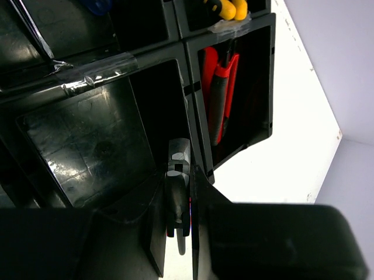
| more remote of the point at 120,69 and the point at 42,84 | the point at 120,69 |
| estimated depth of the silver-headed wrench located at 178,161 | 13 centimeters |
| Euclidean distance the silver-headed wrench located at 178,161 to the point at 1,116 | 9 centimeters |
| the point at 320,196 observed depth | 83 centimeters |
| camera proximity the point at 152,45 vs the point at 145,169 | the point at 152,45 |
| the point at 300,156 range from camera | 59 centimeters |
